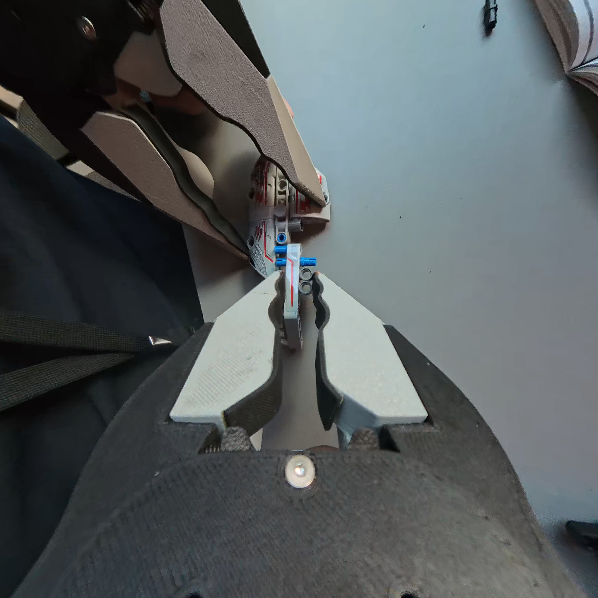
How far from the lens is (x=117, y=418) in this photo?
6.2 cm

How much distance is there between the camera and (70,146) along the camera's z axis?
12.2 centimetres

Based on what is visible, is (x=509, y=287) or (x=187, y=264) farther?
(x=187, y=264)

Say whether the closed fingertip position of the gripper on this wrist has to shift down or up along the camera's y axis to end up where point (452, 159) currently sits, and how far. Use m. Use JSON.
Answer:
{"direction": "up", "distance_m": 0.065}

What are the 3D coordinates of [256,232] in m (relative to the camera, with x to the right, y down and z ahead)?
(-0.027, -0.043, 0.160)

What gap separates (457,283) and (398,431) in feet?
0.366

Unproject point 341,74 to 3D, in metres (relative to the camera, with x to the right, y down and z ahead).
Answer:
(0.027, -0.143, 0.160)

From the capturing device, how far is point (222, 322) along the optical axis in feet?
0.311

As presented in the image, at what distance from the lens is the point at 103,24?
0.308 ft

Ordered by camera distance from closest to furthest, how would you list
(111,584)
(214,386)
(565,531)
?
(111,584)
(214,386)
(565,531)

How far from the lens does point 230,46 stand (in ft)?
0.326

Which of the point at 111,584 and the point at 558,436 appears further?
the point at 558,436

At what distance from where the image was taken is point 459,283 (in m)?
0.141

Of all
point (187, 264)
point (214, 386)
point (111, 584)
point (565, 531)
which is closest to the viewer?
point (111, 584)

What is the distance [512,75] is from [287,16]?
5.72 inches

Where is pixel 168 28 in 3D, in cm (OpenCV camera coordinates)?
(-5.0, -10.3, 9.6)

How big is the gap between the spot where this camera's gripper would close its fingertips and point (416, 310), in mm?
73

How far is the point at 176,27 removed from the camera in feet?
0.315

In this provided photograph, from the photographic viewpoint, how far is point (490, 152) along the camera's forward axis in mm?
138

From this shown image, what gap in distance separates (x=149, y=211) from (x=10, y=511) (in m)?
0.200

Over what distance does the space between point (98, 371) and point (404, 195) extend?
21.3 centimetres

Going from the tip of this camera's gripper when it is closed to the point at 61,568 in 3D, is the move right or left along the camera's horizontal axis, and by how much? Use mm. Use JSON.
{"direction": "left", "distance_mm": 38}

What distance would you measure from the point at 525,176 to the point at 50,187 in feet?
0.954

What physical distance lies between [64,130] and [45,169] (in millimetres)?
84

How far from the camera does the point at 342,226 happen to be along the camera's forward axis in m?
0.160

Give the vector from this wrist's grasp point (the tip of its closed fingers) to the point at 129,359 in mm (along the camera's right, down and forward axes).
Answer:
(-115, 55, 19)

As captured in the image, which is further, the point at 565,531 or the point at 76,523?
the point at 565,531
